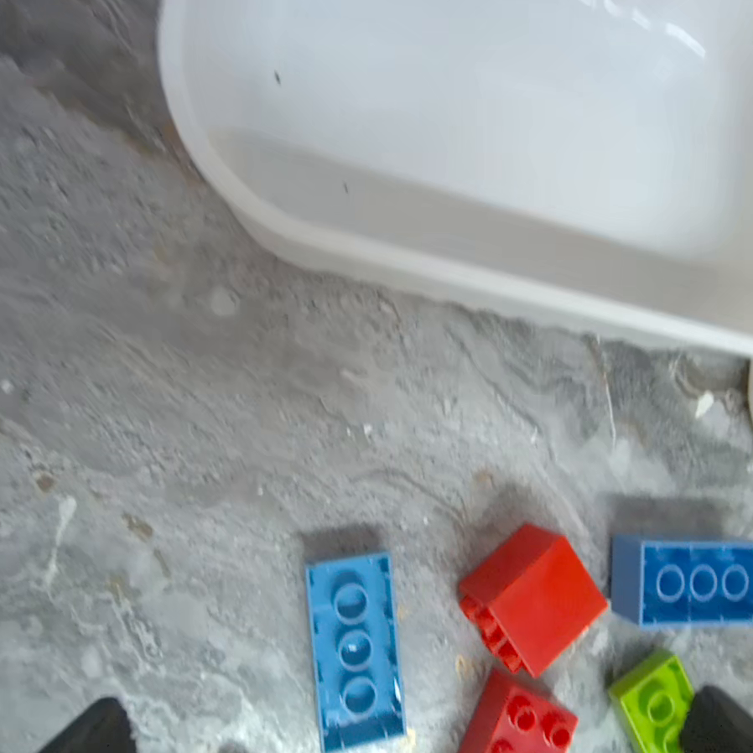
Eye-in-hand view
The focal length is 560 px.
Q: With pixel x growing to the right, is the x of the red lego @ column 531, row 599 minus the x of the blue lego brick @ column 351, row 584 negative or positive?
A: positive
Q: To slide the blue lego brick @ column 351, row 584 away from the red lego @ column 531, row 599, which way should I push it, right or left, from the camera's view?
A: left
